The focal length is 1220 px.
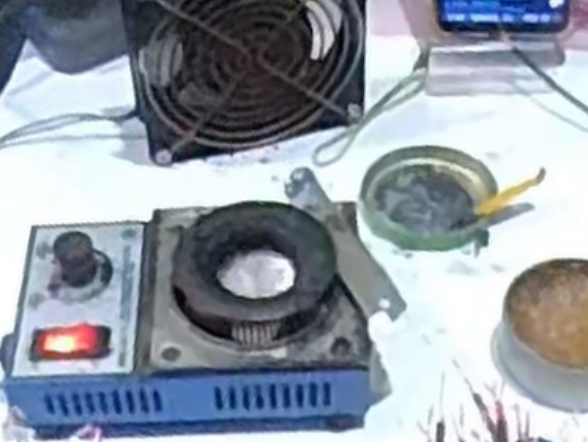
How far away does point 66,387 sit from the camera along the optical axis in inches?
19.62

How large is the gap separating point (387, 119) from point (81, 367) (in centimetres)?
23.6

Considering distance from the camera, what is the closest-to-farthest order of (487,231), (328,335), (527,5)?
(328,335) < (487,231) < (527,5)

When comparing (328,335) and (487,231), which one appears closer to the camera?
(328,335)

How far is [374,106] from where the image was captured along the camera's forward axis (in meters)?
0.66

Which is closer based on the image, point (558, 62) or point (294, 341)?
point (294, 341)

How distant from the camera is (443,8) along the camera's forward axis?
0.68 metres

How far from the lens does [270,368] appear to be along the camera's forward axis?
1.643 ft

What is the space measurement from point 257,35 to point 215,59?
0.080ft

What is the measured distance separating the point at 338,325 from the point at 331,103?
0.17 metres

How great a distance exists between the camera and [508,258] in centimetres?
58.4

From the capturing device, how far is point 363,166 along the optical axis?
0.63m

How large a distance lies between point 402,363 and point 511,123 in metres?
0.17

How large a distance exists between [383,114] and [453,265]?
0.11m

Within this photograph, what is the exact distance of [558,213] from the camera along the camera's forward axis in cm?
60.2

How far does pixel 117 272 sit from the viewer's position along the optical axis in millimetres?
535

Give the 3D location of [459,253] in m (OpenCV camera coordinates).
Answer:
(0.079, 0.015, 0.589)

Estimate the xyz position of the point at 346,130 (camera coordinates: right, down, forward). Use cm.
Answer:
(2.8, -4.9, 65.1)

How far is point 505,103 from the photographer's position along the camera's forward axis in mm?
658

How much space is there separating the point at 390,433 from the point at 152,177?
0.640 feet

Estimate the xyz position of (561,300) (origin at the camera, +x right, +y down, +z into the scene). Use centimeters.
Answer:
(11.8, 3.5, 54.1)

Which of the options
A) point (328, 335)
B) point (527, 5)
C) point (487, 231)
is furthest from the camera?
point (527, 5)

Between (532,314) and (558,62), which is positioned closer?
(532,314)
